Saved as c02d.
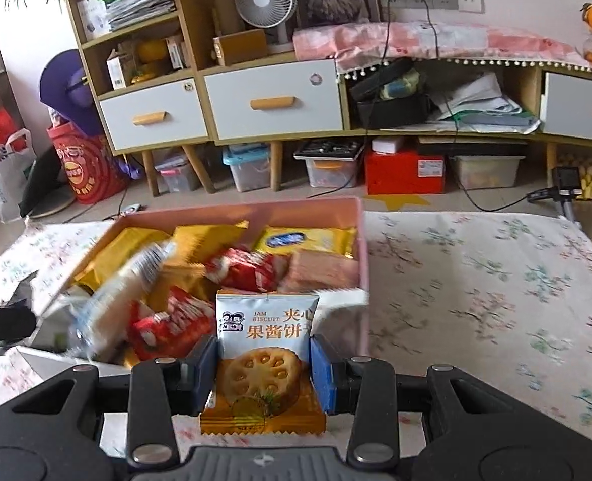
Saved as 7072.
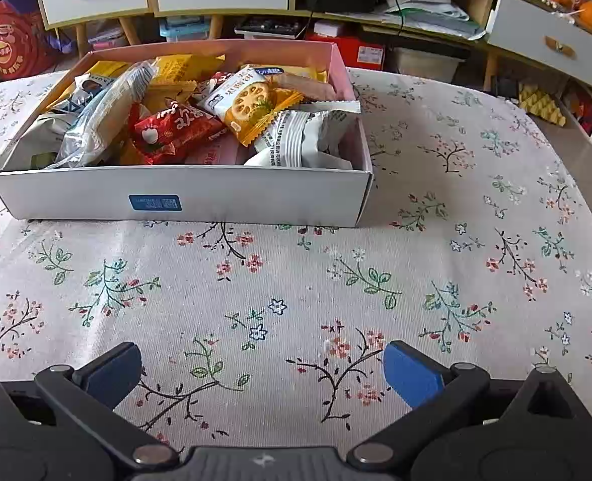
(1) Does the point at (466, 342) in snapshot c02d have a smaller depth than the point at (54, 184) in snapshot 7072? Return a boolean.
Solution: False
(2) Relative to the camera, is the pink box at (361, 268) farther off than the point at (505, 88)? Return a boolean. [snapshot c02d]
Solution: False
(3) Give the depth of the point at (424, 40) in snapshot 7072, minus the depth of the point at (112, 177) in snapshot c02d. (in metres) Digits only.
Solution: -0.372
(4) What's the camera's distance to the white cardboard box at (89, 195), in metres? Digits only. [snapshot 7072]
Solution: 0.200
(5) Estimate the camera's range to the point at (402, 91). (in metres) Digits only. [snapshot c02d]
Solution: 0.826
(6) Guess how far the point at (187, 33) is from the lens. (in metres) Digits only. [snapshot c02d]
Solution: 0.854
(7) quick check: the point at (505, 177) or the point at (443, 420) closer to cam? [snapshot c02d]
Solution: point at (443, 420)
